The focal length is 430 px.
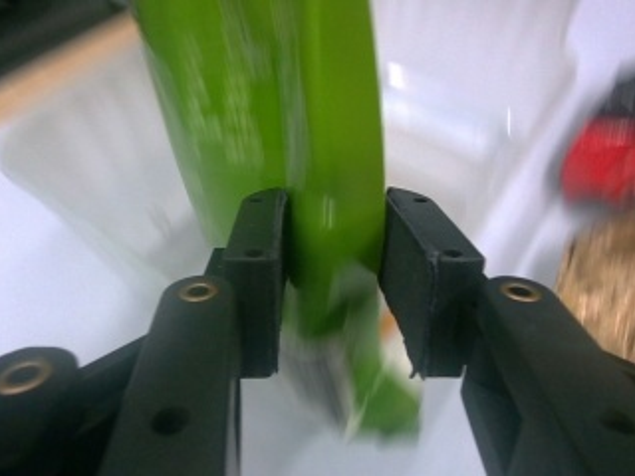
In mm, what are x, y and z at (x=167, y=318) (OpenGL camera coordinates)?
(-24, -13, -68)

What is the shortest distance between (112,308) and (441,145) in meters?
0.203

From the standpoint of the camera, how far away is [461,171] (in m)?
0.250

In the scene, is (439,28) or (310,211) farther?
(439,28)

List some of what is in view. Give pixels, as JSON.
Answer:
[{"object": "pouch", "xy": [282, 98]}]

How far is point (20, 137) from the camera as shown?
0.139 m

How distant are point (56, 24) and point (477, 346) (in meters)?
2.005

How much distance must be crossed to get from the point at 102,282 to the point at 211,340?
6.80 inches

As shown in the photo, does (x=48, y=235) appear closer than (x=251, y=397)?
No

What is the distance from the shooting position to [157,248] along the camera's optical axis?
0.218m

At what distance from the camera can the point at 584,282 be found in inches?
7.28

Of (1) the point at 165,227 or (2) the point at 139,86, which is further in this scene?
(1) the point at 165,227

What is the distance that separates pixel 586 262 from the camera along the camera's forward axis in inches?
7.40

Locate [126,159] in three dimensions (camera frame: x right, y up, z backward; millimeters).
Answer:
(-82, 34, -182)

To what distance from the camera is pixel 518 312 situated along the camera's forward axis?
0.233 ft

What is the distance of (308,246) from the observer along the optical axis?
3.76 inches

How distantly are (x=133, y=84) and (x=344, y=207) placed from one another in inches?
4.85

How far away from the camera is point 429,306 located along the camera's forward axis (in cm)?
8.1
